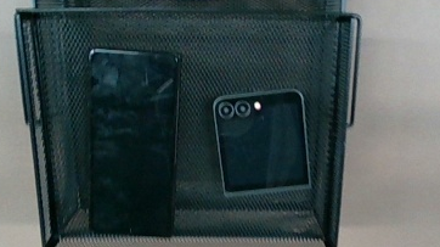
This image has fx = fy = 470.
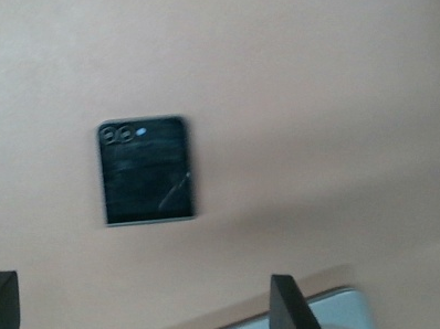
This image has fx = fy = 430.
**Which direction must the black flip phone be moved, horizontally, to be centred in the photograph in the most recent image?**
right

